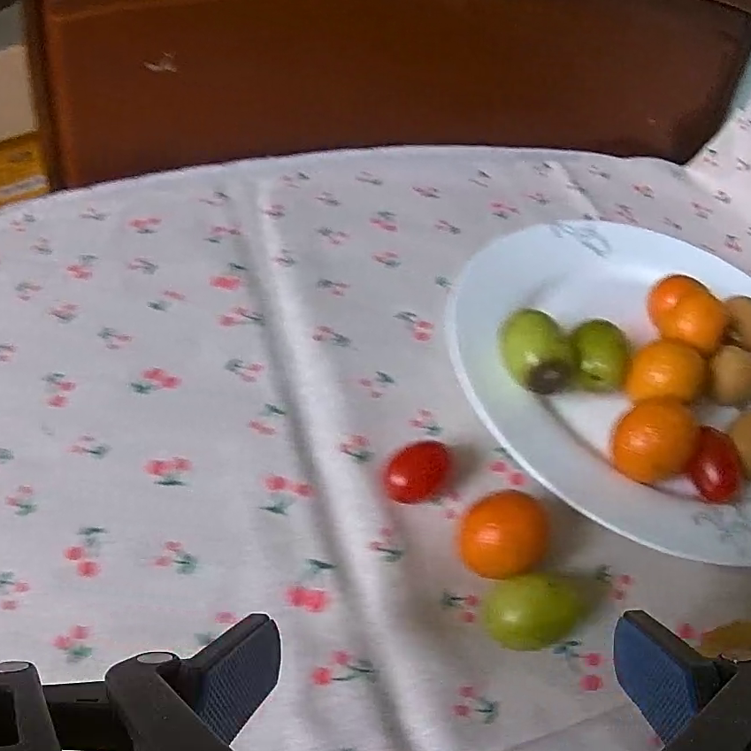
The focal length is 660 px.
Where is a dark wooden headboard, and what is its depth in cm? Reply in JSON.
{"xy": [386, 39], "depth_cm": 30.3}
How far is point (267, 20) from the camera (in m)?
0.272
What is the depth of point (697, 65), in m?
0.369
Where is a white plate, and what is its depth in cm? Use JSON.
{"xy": [537, 269], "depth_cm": 30.4}
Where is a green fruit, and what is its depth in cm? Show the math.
Location: (531, 610)
Opposite edges: (527, 574), (545, 648)
Apparent size = √((545 − 527)² + (648 − 574)²) = 76 px
True size ≈ 2.3 cm
Distance = focal length × true size / apparent size = 660 × 2.3 / 76 = 20.0 cm
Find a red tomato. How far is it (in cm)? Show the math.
Location: (417, 471)
Opposite edges: (381, 477), (455, 467)
Apparent size = √((455 − 381)² + (477 − 467)²) = 75 px
True size ≈ 2.5 cm
Distance = focal length × true size / apparent size = 660 × 2.5 / 75 = 22.0 cm
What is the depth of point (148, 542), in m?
0.197
